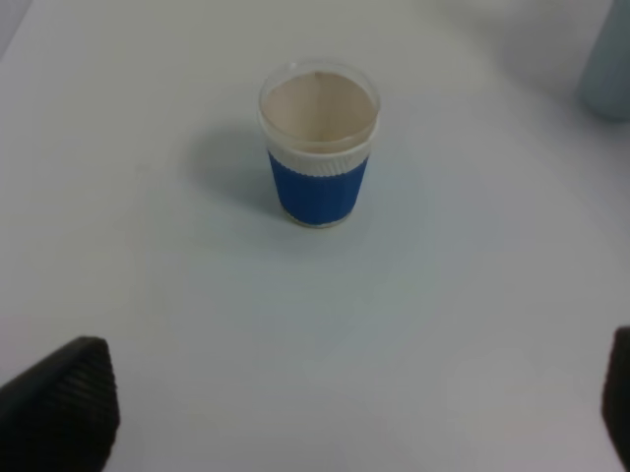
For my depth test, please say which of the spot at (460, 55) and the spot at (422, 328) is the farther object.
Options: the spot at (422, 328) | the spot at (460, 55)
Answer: the spot at (460, 55)
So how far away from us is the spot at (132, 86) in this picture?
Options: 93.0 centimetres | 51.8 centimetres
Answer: 51.8 centimetres
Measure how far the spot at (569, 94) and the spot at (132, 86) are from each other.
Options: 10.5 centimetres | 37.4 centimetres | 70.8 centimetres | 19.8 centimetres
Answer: 37.4 centimetres
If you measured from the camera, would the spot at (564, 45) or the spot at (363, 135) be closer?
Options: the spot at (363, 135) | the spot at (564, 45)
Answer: the spot at (363, 135)
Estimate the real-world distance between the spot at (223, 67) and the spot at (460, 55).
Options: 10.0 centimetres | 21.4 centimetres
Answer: 21.4 centimetres
